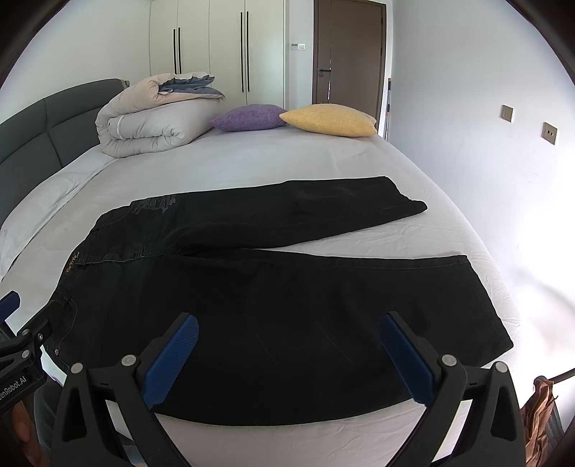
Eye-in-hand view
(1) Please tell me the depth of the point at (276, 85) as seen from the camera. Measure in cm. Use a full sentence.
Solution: From where the picture was taken, the point at (276, 85) is about 212.2 cm away.
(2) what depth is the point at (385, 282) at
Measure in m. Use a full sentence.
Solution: The point at (385, 282) appears at a camera distance of 0.290 m.
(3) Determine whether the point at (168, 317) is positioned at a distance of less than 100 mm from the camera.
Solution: No.
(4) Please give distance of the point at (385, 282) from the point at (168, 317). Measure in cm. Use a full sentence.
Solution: The actual distance between the point at (385, 282) and the point at (168, 317) is close to 29.5 cm.
